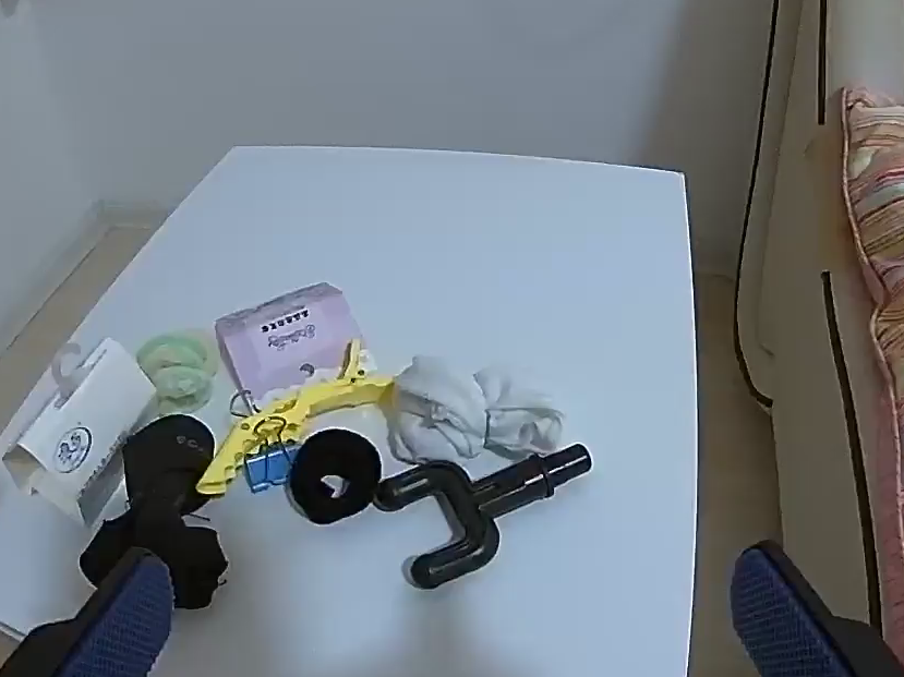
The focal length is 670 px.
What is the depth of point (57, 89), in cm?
111.4
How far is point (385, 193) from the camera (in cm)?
43.2
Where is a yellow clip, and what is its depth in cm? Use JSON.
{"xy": [280, 423], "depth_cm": 26.9}
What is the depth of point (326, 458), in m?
0.266
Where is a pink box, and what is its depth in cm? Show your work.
Location: (292, 340)
Endpoints: (229, 365), (352, 318)
Size in the image = sqrt((352 - 229)^2 + (365 - 318)^2) = 132 px
Physical size ≈ 6.4 cm
Depth = focal length * physical size / size in the image = 670 * 6.4 / 132 = 32.5 cm
